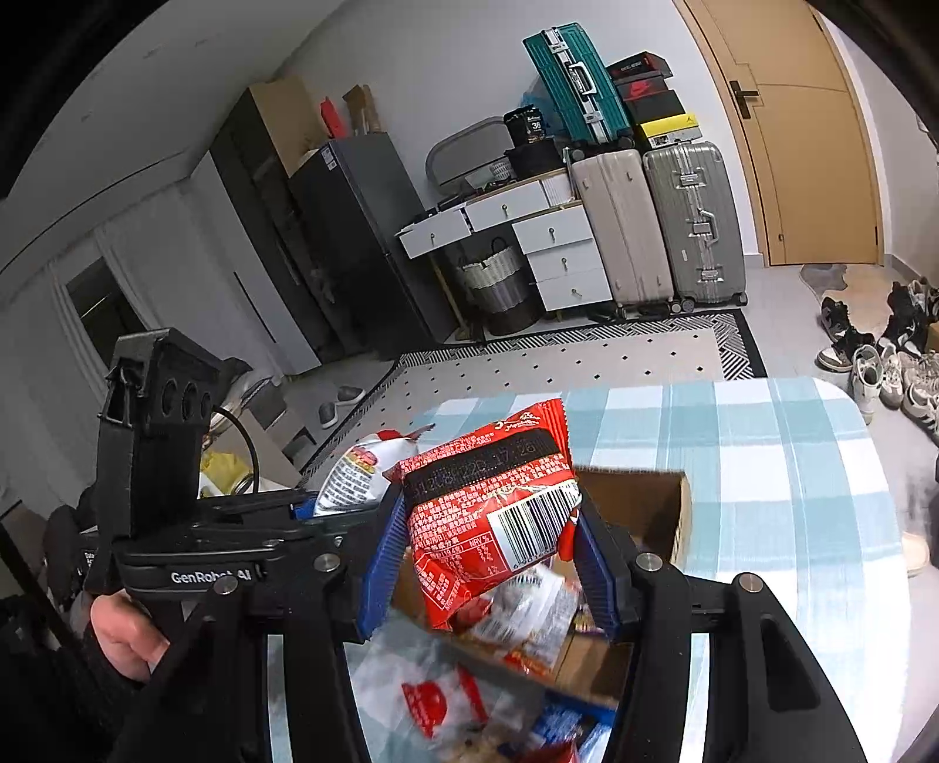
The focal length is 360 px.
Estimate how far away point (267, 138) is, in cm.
173.5
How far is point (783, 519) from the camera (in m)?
0.258
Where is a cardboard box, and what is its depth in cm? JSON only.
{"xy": [650, 504], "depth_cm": 27.6}
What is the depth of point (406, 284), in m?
2.145
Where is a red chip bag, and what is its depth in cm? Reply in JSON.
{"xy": [493, 496], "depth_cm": 10.9}
